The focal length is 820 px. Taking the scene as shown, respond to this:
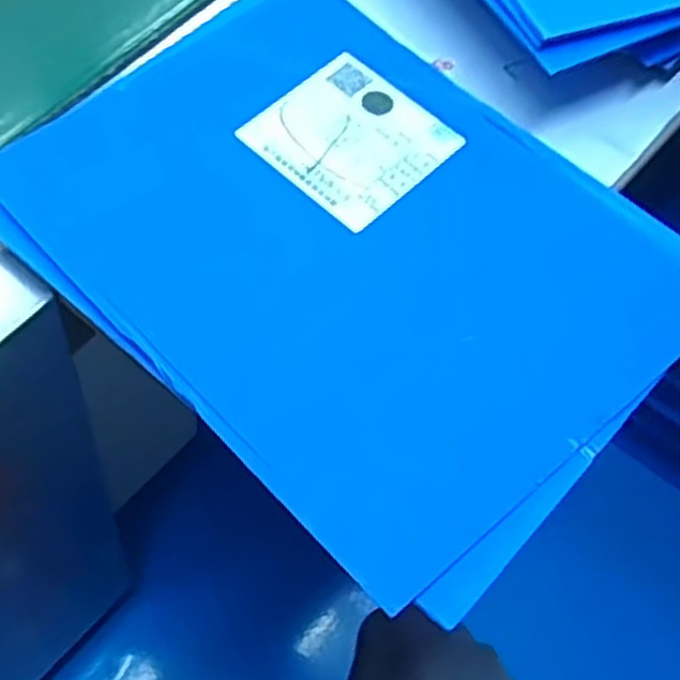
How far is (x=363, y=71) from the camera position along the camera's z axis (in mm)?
547

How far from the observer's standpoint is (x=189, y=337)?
0.434m

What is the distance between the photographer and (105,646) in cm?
108.8

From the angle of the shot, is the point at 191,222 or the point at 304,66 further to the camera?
the point at 304,66

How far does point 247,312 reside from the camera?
452 mm

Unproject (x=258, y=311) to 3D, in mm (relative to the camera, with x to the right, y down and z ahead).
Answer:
(-46, -15, 454)

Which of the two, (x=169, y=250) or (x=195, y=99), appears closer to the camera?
(x=169, y=250)

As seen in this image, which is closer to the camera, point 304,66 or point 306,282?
point 306,282

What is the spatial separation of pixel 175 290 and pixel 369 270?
0.358ft

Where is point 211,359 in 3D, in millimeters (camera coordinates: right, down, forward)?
(-69, 10, 430)

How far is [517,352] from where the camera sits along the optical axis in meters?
0.458

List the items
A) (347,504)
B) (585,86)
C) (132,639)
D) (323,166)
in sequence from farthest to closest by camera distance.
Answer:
(132,639) > (585,86) > (323,166) > (347,504)

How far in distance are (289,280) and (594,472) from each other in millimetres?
1087

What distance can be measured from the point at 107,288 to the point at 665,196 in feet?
2.575

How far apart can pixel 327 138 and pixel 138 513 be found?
0.753 metres

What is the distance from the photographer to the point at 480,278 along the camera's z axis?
18.74 inches

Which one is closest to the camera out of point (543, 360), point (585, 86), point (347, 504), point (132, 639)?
point (347, 504)

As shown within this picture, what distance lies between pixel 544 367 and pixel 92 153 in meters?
0.284

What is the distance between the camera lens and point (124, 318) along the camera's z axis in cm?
43.0

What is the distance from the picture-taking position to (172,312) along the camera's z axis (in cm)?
44.1

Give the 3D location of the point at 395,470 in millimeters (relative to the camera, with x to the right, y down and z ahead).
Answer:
(27, 67, 422)

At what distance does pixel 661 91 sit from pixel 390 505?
36.9 cm

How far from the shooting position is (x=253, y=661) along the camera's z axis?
3.756ft
